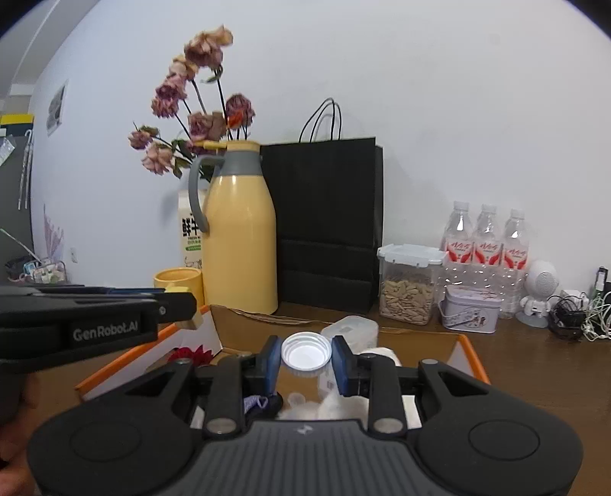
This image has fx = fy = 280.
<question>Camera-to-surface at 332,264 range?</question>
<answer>Around 536 mm.</answer>
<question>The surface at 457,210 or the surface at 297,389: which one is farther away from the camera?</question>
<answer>The surface at 457,210 is farther.</answer>
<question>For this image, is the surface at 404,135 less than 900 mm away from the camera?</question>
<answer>yes</answer>
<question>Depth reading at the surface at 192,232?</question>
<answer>Approximately 573 mm.</answer>
